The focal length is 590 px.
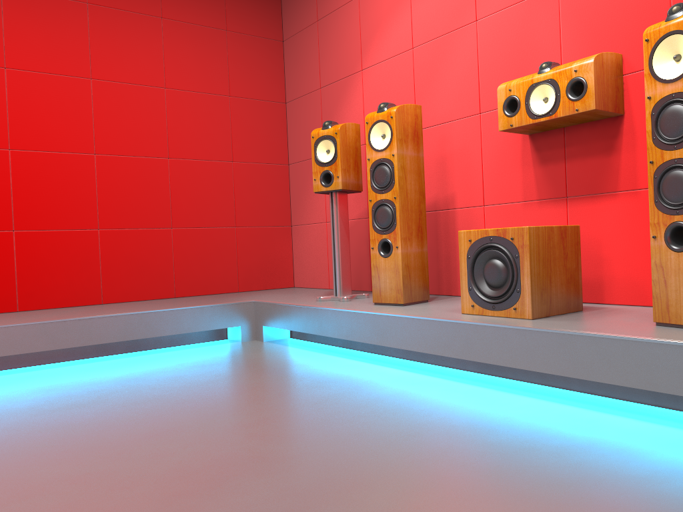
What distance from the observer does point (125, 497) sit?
1.38m

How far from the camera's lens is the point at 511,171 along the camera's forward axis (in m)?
3.05

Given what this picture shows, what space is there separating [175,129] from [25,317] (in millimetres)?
1686

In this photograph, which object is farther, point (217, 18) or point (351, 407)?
point (217, 18)

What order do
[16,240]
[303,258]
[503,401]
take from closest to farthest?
[503,401]
[16,240]
[303,258]

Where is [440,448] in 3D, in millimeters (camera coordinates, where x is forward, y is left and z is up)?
(1616, -271, -526)

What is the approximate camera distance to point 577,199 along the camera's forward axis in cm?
276

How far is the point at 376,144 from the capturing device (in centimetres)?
307

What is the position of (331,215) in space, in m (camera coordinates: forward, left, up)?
(3.48, 0.06, 0.24)

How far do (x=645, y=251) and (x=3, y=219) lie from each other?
3.53 m

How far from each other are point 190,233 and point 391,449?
3.04 metres

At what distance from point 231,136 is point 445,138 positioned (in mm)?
1834

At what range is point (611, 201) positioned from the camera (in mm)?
2627

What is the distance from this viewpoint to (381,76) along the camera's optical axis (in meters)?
3.85

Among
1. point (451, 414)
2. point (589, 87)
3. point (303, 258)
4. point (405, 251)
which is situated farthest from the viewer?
point (303, 258)

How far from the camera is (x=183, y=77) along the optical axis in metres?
4.30

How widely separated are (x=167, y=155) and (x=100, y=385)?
208cm

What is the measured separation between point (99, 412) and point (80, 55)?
2.69 meters

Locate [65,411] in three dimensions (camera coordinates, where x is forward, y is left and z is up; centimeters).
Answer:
(218, 102, -57)

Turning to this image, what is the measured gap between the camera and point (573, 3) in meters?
2.73

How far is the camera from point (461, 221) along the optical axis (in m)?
3.34

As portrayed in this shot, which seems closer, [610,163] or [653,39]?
[653,39]

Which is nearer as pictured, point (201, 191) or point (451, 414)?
point (451, 414)
